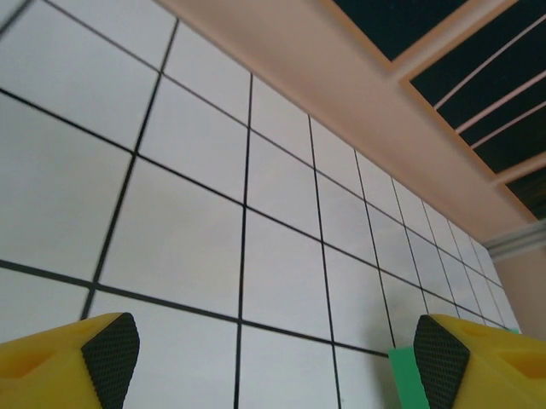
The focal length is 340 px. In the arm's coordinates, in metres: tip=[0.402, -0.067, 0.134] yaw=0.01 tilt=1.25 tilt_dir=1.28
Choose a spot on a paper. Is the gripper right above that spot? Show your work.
Paper: at (405, 380)
Spot straight below the gripper: (109, 391)
Gap right in the picture ≈ 0.224 m
Gap up in the picture ≈ 0.029 m
Picture right, in the arm's axes = (cos(yaw), sin(yaw)) = (cos(0.01), sin(0.01)) = (1.000, 0.010)
Picture up, in the arm's axes = (-sin(yaw), cos(yaw)) = (-0.010, 1.000)
Move = gap right × picture right + gap up × picture up = 0.224 × (1.000, 0.010) + 0.029 × (-0.010, 1.000) = (0.224, 0.031) m
New position = tip + move = (0.402, -0.067) + (0.224, 0.031) = (0.626, -0.036) m
Distance to move = √(0.224² + 0.031²) = 0.226 m
Lined up (within 0.02 m)? 0.226 ≥ 0.02, so no
